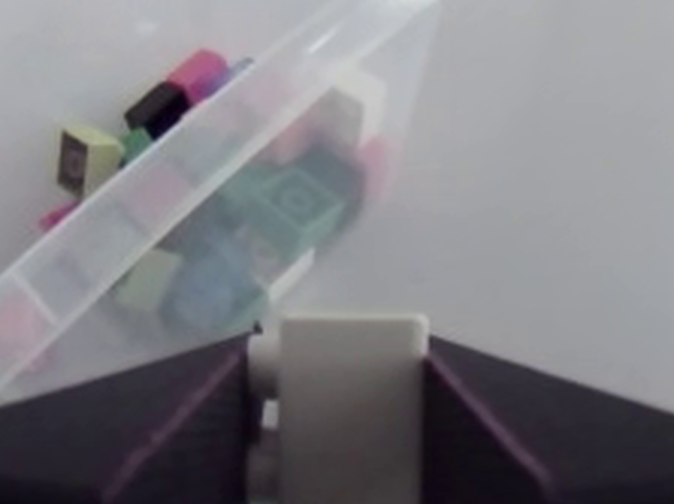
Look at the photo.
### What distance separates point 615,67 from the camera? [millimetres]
419 mm

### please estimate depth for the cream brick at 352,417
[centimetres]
8.9 cm

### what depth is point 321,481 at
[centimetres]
8.9 cm

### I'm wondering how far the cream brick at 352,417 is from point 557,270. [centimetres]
27.2 cm

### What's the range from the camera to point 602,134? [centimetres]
38.7 cm

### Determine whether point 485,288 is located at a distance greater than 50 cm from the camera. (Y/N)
N

